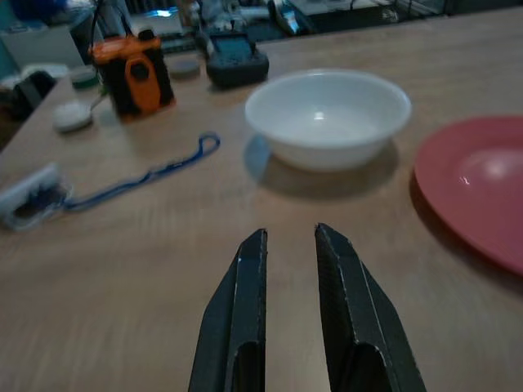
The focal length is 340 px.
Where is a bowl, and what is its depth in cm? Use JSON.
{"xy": [328, 116], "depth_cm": 38.4}
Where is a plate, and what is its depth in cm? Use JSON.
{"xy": [479, 184], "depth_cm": 28.3}
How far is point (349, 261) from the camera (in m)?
0.083
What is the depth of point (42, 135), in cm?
43.6
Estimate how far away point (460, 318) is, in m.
0.196
